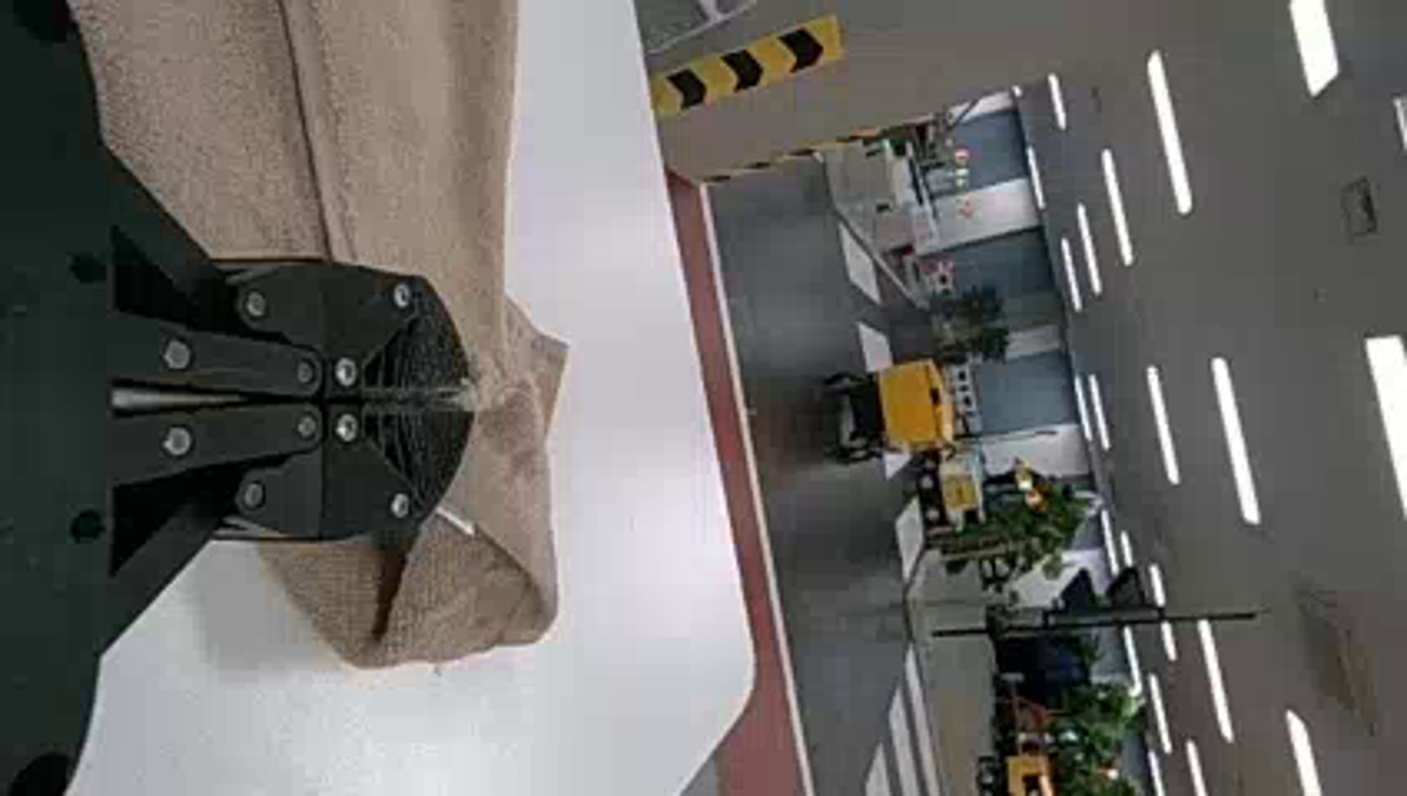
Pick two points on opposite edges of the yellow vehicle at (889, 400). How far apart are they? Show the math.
True size ≈ 53.6 cm
Edge pixels: (886, 368), (896, 450)
Size in pixels = √((896 − 886)² + (450 − 368)²) = 83 px
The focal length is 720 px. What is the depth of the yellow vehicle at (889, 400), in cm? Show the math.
Distance from the camera = focal length × true size ÷ size in pixels = 720 × 53.6 ÷ 83 = 465.0 cm
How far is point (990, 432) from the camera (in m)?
13.338
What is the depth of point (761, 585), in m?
2.967
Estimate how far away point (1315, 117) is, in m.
3.415
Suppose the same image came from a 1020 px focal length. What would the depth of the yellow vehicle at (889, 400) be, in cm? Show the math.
Distance from the camera = focal length × true size ÷ size in pixels = 1020 × 53.6 ÷ 83 = 658.7 cm
